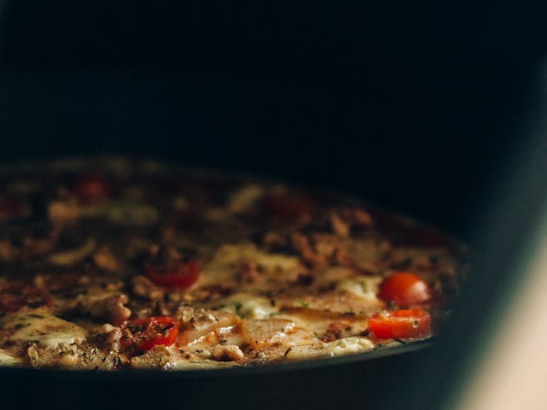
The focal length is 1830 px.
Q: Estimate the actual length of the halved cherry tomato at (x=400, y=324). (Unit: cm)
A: The object referred to as the halved cherry tomato at (x=400, y=324) is roughly 3.1 cm long.
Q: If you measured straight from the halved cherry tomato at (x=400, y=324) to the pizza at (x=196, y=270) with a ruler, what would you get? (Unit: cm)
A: The Euclidean distance from the halved cherry tomato at (x=400, y=324) to the pizza at (x=196, y=270) measures 13.4 cm.
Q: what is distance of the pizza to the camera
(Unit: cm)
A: In camera coordinates, the pizza has a depth of 99.0 cm.
